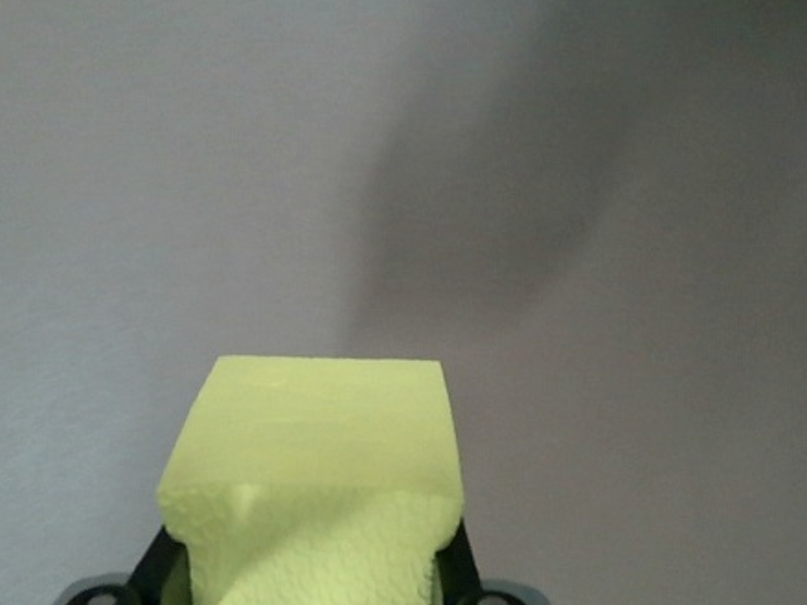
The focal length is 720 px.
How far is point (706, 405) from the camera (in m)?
0.307
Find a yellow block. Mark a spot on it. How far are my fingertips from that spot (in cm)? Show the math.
Where the fingertips would meet: at (315, 565), depth ≈ 16.4 cm
Yellow block: at (311, 499), depth ≈ 13.6 cm
Forward = object depth - fingertip depth = 13.6 - 16.4 = -2.8 cm
Right of the fingertips ≈ 0.1 cm
Down from the fingertips ≈ -2.4 cm
Total distance = √(forward² + right² + down²) = √((-2.8)² + 0.1² + (-2.4)²) = 3.7 cm
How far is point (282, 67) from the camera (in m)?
0.270
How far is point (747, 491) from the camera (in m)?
0.316
